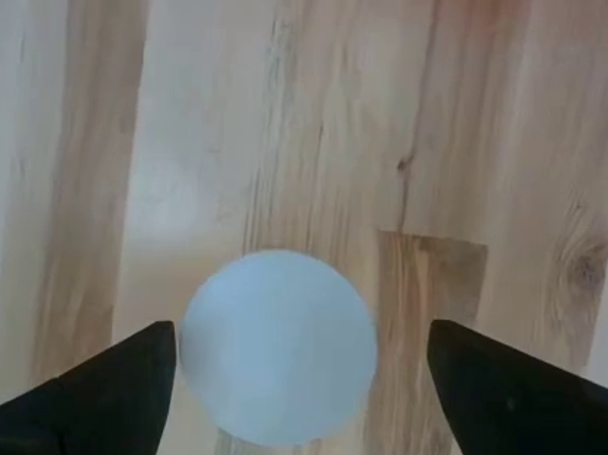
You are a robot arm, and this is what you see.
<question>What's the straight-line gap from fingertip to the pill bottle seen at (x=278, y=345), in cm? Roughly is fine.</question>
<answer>1cm.</answer>
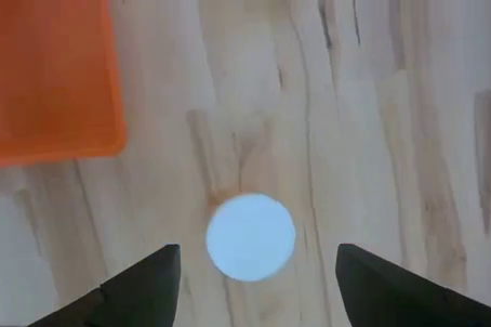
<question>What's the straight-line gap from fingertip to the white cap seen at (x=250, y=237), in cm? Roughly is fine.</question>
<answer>7cm.</answer>
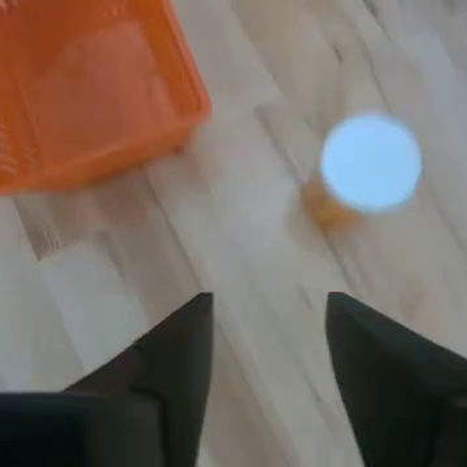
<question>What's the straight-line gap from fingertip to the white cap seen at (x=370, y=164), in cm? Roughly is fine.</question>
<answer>10cm.</answer>
